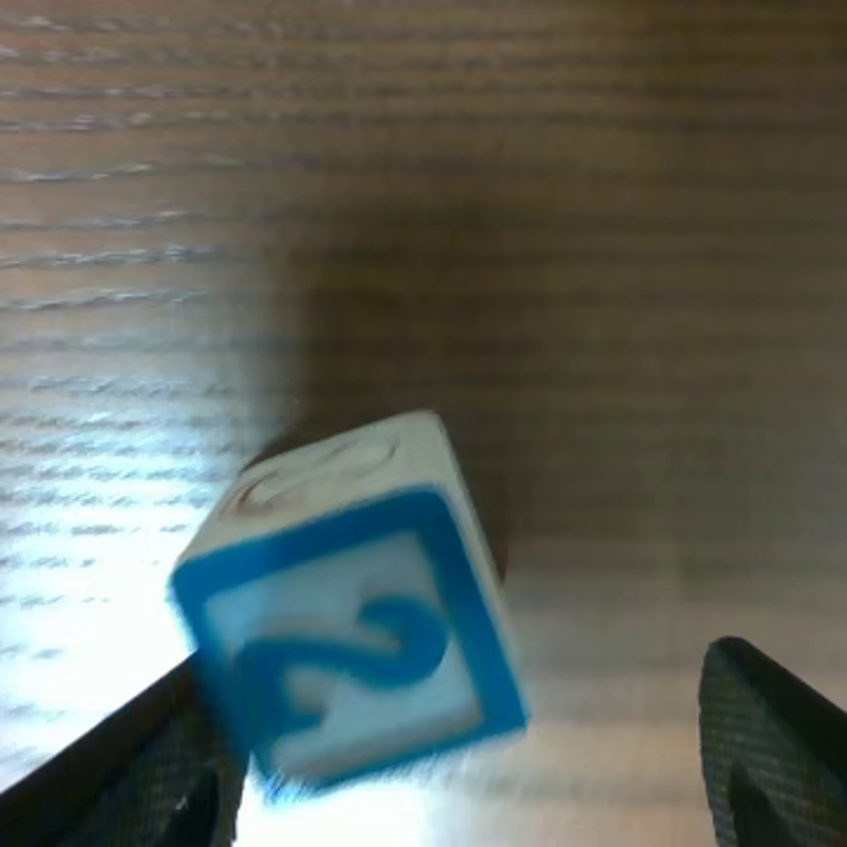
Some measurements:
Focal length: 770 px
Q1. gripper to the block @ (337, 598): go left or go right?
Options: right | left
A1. left

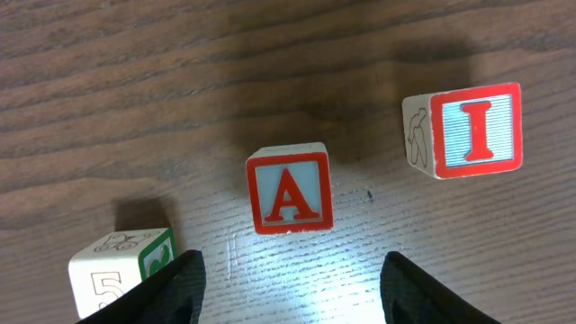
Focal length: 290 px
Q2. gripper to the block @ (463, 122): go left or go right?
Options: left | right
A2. right

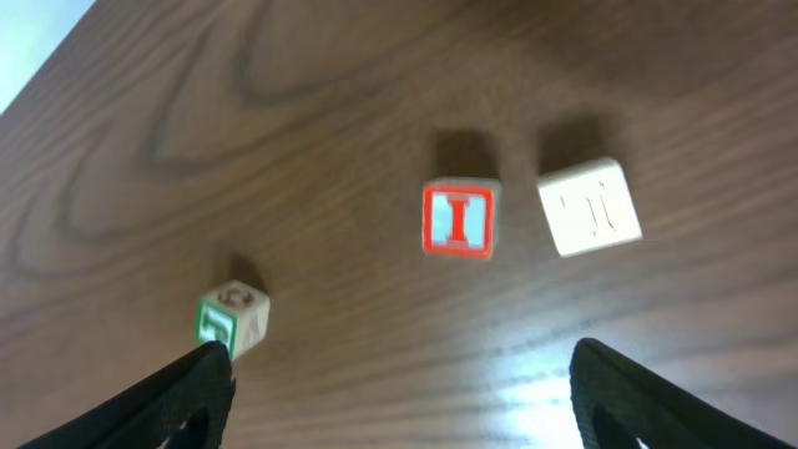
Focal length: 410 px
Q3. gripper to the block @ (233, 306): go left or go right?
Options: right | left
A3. left

